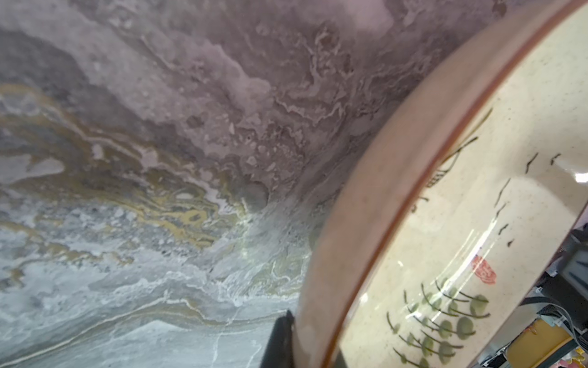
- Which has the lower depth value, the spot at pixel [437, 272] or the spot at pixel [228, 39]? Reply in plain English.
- Comparing how far the spot at pixel [437, 272] and the spot at pixel [228, 39] are from the camera, the nearer is the spot at pixel [228, 39].
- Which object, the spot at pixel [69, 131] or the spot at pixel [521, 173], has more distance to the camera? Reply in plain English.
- Measured from the camera, the farther of the spot at pixel [69, 131] and the spot at pixel [521, 173] is the spot at pixel [521, 173].
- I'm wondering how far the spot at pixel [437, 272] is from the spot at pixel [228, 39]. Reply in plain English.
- Going straight from the spot at pixel [228, 39] to the spot at pixel [437, 272] covers 0.140 m.
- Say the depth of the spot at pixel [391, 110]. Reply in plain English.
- In this image, the depth of the spot at pixel [391, 110] is roughly 0.115 m.
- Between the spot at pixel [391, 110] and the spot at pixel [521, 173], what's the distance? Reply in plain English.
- As the crow flies, the spot at pixel [391, 110] to the spot at pixel [521, 173] is 0.081 m.
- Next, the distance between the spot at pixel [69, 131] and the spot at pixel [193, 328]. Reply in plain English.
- Going straight from the spot at pixel [69, 131] to the spot at pixel [193, 328] covers 0.108 m.
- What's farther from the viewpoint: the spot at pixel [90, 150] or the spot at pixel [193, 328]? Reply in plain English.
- Measured from the camera, the farther of the spot at pixel [90, 150] and the spot at pixel [193, 328] is the spot at pixel [193, 328].
